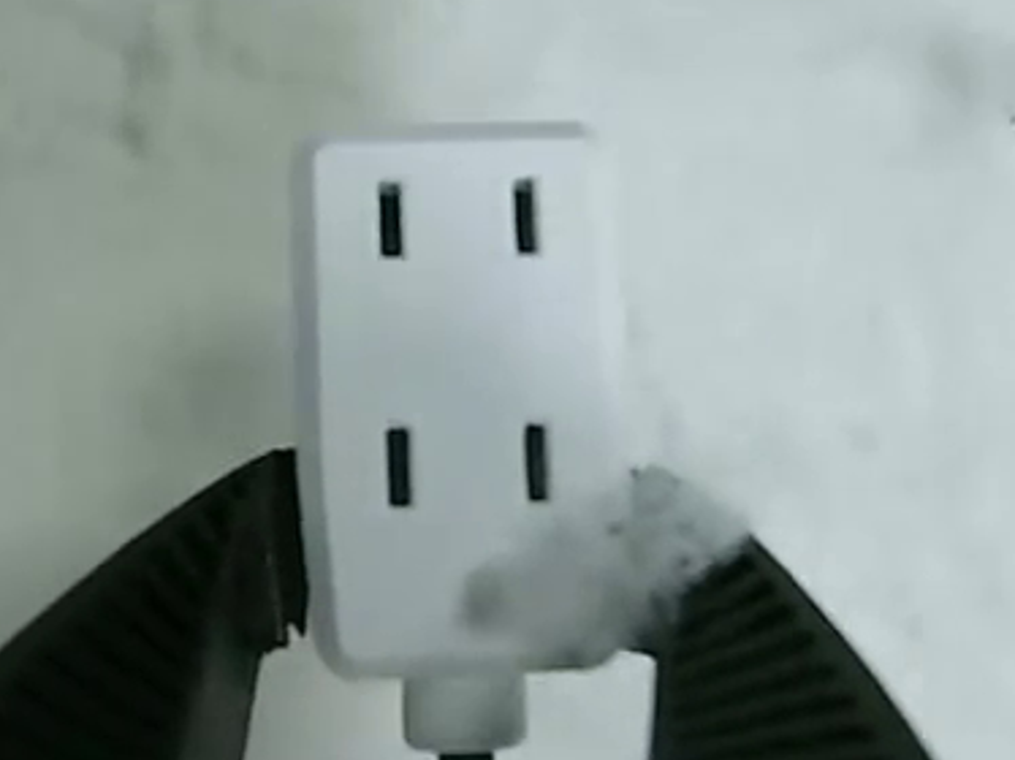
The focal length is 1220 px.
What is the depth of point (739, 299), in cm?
17.8
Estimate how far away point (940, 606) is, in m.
0.18
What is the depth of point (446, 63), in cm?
17.8
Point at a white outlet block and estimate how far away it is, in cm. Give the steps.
Position in the image: (460, 299)
Endpoints: (455, 128), (467, 673)
Size in the image = √((467 - 455)² + (673 - 128)²) = 545 px
Real size ≈ 5.2 cm
Depth = focal length × real size / size in the image = 1220 × 5.2 / 545 = 11.6 cm
